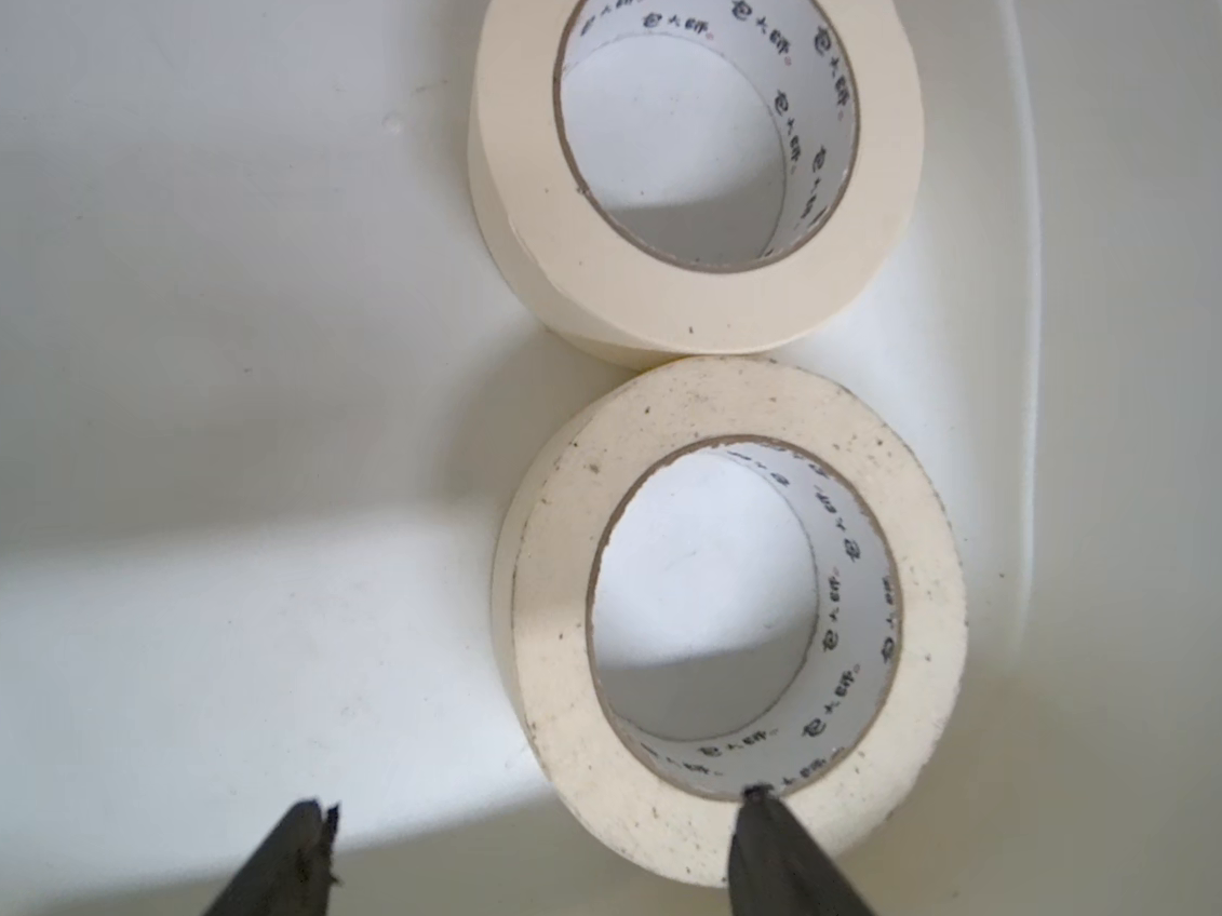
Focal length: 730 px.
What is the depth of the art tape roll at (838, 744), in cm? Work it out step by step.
Physical span ≈ 11.6 cm
Opposite edges: (514, 697), (952, 534)
Span in pixels = √((952 - 514)² + (697 - 534)²) = 467 px
Depth = focal length · physical span / span in pixels = 730 · 11.6 / 467 = 18.1 cm
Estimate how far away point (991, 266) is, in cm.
20.1
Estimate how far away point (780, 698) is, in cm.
21.1
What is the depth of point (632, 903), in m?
0.194
